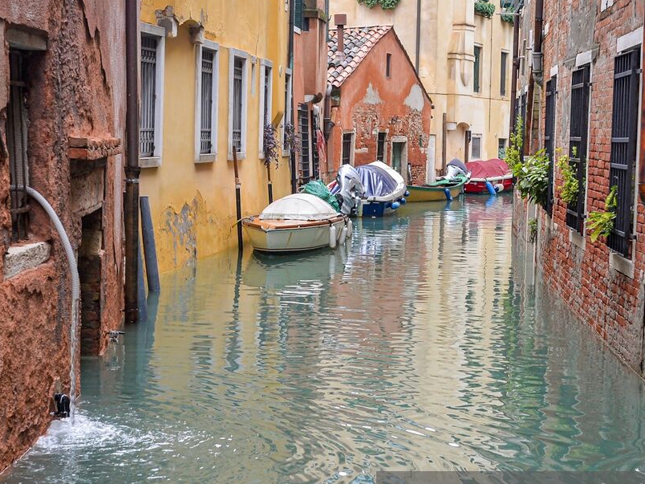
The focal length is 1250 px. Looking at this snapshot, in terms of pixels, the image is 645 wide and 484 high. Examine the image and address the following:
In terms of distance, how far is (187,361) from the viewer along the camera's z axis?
1011 centimetres

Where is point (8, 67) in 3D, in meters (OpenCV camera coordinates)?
(-1.66, -0.92, 6.74)

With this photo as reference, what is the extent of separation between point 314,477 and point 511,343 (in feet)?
16.2

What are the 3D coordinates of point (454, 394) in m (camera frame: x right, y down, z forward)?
(0.96, 1.11, 9.04)

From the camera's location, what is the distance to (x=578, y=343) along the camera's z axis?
37.4 feet

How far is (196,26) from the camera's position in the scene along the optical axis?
16.5m

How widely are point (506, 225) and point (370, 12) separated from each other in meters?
13.9

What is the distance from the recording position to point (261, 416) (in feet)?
26.8

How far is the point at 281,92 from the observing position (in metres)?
23.2

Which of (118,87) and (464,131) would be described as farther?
(464,131)

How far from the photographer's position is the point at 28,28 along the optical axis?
23.3 feet

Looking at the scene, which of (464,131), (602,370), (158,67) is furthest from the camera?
(464,131)

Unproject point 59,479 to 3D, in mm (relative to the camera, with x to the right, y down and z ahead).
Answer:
(-1368, 1238, 6569)

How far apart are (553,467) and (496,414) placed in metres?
1.40

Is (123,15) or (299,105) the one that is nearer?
(123,15)

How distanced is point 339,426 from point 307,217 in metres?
11.4

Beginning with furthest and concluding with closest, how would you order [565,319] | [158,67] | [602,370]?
1. [158,67]
2. [565,319]
3. [602,370]

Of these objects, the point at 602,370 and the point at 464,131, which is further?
the point at 464,131

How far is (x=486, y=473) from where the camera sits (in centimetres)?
688

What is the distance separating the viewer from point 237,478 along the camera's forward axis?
6709mm

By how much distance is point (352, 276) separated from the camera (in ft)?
54.2

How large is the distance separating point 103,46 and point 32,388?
3.47m

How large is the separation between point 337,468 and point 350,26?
32348 mm
